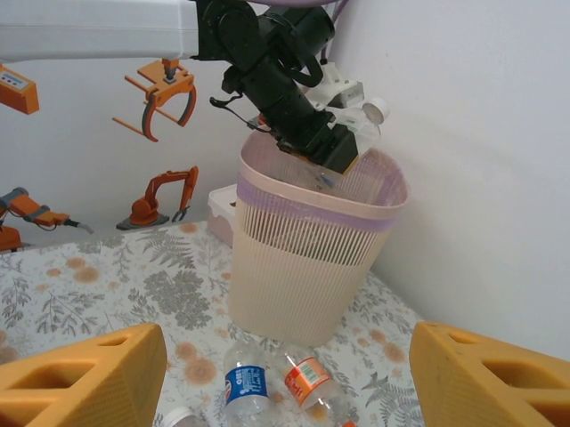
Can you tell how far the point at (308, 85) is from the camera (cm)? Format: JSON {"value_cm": 43.1}
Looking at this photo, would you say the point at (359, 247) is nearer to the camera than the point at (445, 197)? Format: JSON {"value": true}
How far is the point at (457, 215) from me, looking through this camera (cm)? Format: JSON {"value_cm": 68.6}
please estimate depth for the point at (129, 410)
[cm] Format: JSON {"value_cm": 7.5}
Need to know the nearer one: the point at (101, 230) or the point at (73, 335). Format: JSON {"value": "point at (73, 335)"}
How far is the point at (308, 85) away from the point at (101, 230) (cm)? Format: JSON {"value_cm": 61.4}
